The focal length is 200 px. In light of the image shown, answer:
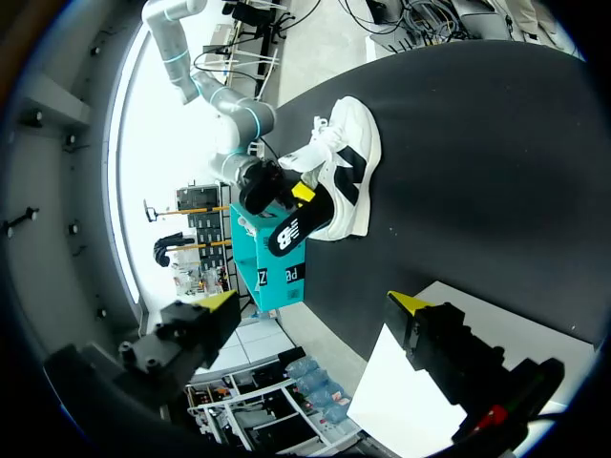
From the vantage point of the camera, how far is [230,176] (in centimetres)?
47.3

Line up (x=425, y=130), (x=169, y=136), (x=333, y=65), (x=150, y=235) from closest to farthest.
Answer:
(x=425, y=130), (x=333, y=65), (x=169, y=136), (x=150, y=235)

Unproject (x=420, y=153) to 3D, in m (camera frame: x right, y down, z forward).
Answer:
(0.178, -0.114, 0.274)

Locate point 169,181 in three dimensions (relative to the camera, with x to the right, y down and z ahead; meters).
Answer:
(-2.230, -0.673, 2.569)

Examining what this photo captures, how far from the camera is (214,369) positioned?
2.118 m

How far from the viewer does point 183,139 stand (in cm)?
250.7

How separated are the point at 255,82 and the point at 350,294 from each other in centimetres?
371.5

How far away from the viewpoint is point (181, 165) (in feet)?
8.550

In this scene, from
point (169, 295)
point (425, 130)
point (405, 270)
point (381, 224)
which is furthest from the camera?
point (169, 295)

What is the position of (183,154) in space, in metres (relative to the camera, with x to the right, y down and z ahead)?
(-1.990, -1.105, 2.575)

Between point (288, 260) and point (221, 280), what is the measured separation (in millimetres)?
2897

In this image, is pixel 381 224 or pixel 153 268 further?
pixel 153 268

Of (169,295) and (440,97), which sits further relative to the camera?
(169,295)

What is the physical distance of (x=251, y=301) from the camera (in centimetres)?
355.5

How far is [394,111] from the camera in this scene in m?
0.297

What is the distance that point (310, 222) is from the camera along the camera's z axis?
1.139ft

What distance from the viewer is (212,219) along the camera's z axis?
106.26 inches

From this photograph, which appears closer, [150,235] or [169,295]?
[150,235]

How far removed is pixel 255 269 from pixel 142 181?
9.736 feet

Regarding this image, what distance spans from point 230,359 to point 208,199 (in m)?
2.425

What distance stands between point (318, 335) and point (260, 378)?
1.208m

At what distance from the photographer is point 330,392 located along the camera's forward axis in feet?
5.904

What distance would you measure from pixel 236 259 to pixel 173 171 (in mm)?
2642
